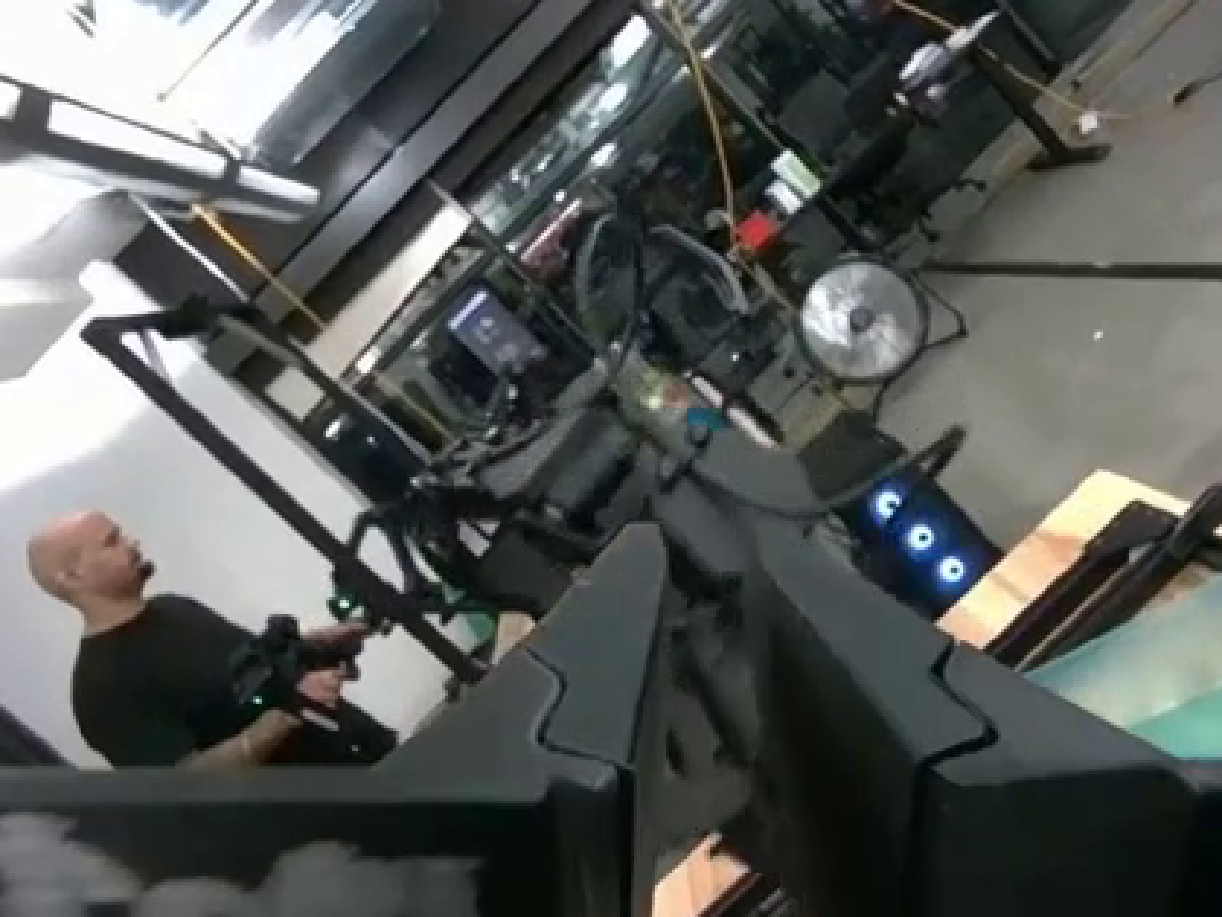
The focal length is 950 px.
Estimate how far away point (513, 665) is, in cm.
7.1
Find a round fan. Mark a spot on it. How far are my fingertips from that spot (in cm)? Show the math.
Where the fingertips would meet: at (725, 574), depth ≈ 10.9 cm
Round fan: at (862, 327), depth ≈ 376.4 cm
Forward = object depth - fingertip depth = 376.4 - 10.9 = 365.5 cm
Right of the fingertips ≈ 90.0 cm
Down from the fingertips ≈ -35.6 cm
Total distance = sqrt(forward^2 + right^2 + down^2) = sqrt(365.5^2 + 90.0^2 + (-35.6)^2) = 378.1 cm
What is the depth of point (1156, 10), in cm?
480.9
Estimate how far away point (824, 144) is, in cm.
440.7
